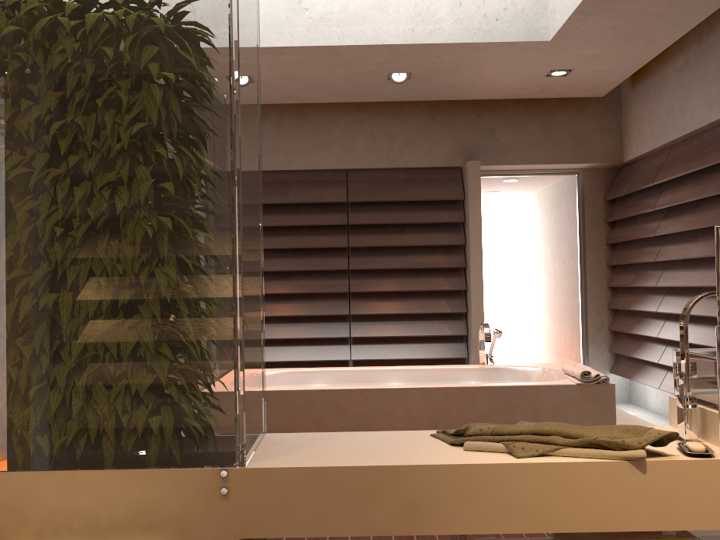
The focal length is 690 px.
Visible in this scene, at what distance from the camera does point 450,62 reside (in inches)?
184

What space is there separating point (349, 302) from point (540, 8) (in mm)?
2774

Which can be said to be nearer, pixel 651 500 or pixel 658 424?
pixel 651 500

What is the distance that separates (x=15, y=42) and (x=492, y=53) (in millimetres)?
3557

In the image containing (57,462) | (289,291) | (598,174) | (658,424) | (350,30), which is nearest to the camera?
(57,462)

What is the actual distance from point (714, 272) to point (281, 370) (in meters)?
2.78

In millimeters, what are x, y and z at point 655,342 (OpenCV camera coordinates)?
(2263, 556, 5312)

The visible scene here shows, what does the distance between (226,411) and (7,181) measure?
689 mm

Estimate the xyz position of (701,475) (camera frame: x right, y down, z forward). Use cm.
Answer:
(73, 44, 148)

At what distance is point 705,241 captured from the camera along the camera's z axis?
14.7 feet

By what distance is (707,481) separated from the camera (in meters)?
1.48

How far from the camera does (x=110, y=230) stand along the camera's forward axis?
148 cm

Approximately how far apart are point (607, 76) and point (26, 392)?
15.5ft

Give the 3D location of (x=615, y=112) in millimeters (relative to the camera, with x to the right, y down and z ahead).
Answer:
(2172, -1335, 5885)

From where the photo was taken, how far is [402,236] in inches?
228

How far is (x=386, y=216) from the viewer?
19.0 feet

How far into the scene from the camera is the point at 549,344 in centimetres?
612

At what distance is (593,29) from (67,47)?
3457mm

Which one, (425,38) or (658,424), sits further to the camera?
(658,424)

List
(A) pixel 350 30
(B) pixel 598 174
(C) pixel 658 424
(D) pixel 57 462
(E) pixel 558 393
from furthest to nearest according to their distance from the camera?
(B) pixel 598 174 → (C) pixel 658 424 → (A) pixel 350 30 → (E) pixel 558 393 → (D) pixel 57 462

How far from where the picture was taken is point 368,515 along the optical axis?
147 centimetres

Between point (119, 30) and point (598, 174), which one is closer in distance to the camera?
point (119, 30)

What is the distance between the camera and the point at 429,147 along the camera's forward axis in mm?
5858
